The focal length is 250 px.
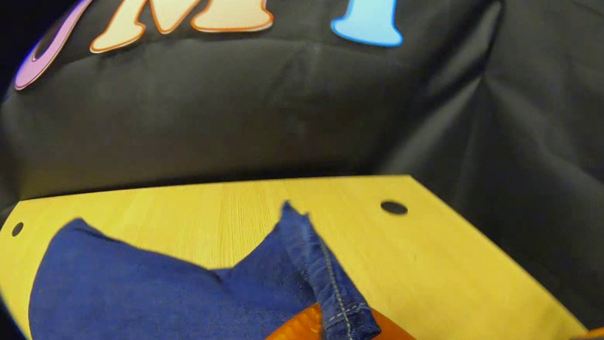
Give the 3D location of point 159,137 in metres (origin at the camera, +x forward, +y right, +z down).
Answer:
(0.395, -0.259, -0.076)

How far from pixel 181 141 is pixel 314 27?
0.32m

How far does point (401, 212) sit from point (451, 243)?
0.12 m

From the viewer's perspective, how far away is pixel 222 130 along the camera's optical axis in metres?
0.42

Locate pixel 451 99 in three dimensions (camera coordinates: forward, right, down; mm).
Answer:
(511, 350, -212)

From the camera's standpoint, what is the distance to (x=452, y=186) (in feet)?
1.86

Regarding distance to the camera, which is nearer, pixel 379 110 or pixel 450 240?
pixel 450 240

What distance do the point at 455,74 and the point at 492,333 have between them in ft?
2.00

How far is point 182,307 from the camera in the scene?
193 mm

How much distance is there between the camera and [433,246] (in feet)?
1.11

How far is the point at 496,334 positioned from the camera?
17.1 cm

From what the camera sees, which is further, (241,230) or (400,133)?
(400,133)

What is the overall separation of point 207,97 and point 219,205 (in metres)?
0.21

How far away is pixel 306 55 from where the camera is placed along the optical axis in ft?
1.30

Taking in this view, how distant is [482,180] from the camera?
1.707 feet

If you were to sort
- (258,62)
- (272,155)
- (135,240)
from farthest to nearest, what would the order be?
(272,155) > (258,62) > (135,240)

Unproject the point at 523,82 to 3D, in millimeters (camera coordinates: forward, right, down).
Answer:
(386, 502, -275)

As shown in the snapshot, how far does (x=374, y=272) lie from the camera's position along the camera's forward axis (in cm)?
28.5

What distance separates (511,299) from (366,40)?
1.874 feet

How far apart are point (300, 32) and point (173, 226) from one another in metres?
0.41

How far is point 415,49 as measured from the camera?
43.4 cm

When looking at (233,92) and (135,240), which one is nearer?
(135,240)

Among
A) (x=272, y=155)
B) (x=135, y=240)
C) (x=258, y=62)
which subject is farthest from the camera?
(x=272, y=155)
